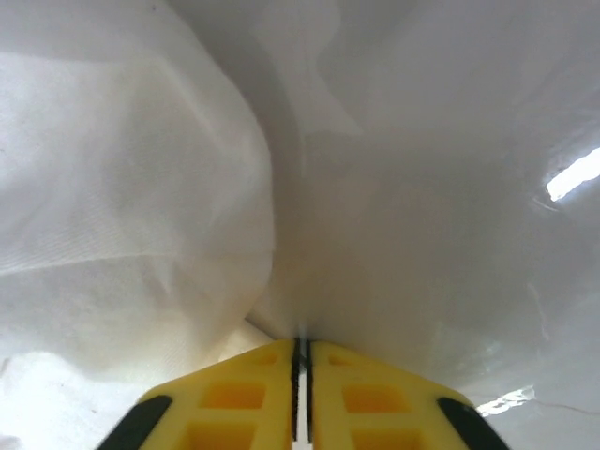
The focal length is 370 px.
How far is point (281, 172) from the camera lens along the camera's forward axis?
69 mm

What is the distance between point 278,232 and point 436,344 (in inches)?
1.61

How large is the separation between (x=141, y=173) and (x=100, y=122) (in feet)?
0.043

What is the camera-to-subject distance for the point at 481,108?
2.13 inches

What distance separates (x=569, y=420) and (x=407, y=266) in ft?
0.162

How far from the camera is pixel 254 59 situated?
0.060 m

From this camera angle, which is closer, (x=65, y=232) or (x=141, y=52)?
(x=141, y=52)

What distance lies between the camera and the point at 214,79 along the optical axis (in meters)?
0.064

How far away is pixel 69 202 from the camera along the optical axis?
0.085 meters

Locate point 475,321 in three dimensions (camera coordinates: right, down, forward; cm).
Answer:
(3.5, 1.9, 7.2)

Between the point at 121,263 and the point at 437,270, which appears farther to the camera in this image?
the point at 121,263

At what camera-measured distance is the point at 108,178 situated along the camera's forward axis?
8.0cm

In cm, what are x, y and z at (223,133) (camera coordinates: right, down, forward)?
(-1.4, -1.7, 6.8)

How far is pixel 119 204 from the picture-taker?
0.268 ft

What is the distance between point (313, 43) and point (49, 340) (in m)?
0.116

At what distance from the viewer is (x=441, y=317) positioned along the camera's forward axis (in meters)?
0.074
